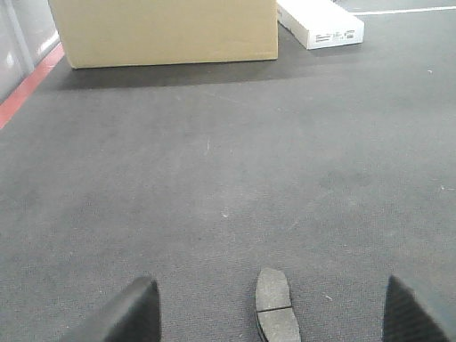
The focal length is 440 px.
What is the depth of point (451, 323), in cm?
9.2
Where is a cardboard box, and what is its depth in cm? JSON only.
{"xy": [103, 33], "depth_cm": 91.4}
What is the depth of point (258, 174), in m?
0.60
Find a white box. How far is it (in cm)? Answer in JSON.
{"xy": [319, 22], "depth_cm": 103.0}
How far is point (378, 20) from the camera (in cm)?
119.3
